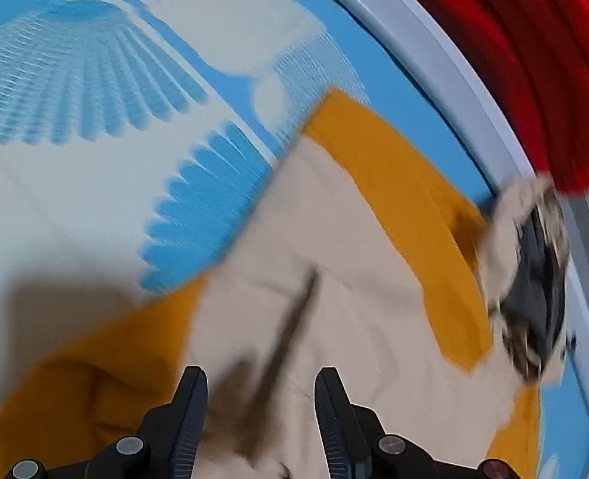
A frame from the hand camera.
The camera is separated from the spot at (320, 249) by two hundred fourteen millimetres.
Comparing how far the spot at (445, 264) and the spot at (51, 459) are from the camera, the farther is the spot at (445, 264).
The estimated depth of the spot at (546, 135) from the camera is four hundred sixty-six millimetres.
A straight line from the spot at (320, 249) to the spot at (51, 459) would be one hundred ninety-two millimetres long.
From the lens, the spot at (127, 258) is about one hundred eighty millimetres away.
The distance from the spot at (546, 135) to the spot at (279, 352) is five hundred sixty millimetres.
